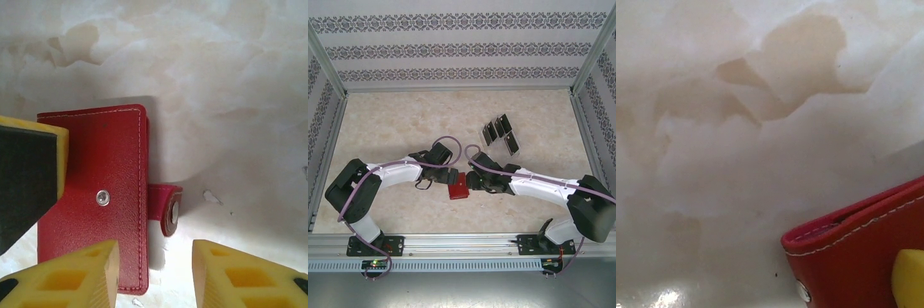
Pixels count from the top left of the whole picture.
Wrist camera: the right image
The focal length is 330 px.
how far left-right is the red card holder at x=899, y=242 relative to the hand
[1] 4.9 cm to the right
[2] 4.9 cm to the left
1
